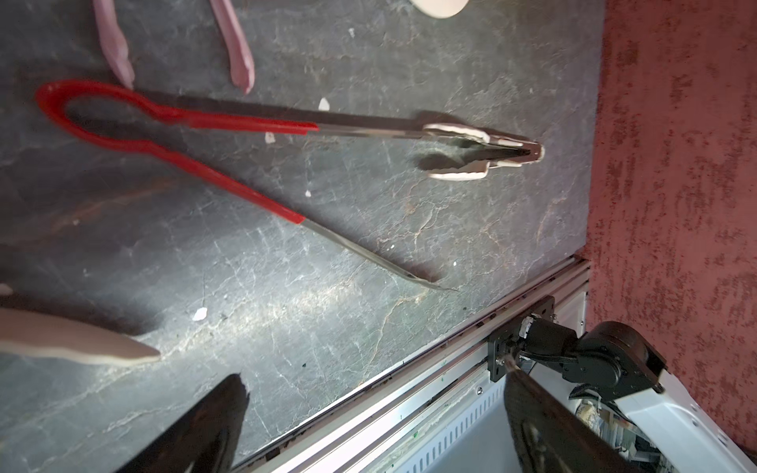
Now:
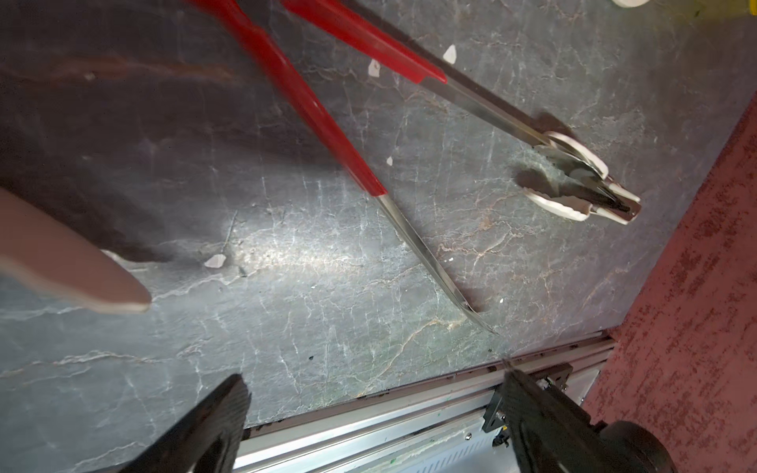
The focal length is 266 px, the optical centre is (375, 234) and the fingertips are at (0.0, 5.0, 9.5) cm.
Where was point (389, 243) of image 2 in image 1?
[333, 253]
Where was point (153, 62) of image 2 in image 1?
[115, 196]
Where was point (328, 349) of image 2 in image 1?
[316, 354]
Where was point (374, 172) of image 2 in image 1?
[297, 206]
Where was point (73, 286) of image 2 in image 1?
[106, 354]
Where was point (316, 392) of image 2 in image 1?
[319, 393]
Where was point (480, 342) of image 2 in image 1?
[452, 304]
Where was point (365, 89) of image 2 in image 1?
[268, 153]
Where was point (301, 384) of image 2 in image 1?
[304, 389]
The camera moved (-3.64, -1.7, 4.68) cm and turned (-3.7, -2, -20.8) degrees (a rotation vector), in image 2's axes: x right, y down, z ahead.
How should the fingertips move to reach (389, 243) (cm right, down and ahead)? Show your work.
In image 1: (333, 253)
Lens distortion: small
With the camera's turn undone = (333, 253) rotated by (3.7, 2, 20.8) degrees = (341, 222)
Shift in x = 341 - 389 = -48 px
Pixels from centre = 341 - 375 = -34 px
Depth = (focal length * move right - pixels from centre * move ahead) / shift = (266 * (-3.64) - (-34) * 4.68) / (-48) = (-968.24 - (-159.12)) / (-48) = -809.12 / (-48) = 16.9 cm
Right of the camera = (x - centre x) * depth / focal length = (389 - 375) * 16.9 / 266 = 0.9 cm
Down from the camera = (y - centre y) * depth / focal length = (243 - 234) * 16.9 / 266 = 0.6 cm
Offset = (right, down, depth) - fingertips = (0.9, 0.6, 16.9) - (0.0, 5.0, 9.5) = (0.9, -4.4, 7.4) cm
Would the fingertips close on that exact spot? no
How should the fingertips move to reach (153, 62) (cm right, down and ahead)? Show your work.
In image 1: (115, 196)
Lens distortion: small, but non-square pixels can throw off triangulation
Depth ≈ 9.4 cm
Right of the camera ≈ -7.9 cm
Down from the camera ≈ -5.7 cm
Offset = (right, down, depth) - fingertips = (-7.9, -5.7, 9.4) - (0.0, 5.0, 9.5) = (-7.9, -10.7, -0.1) cm
Would the fingertips close on that exact spot? no
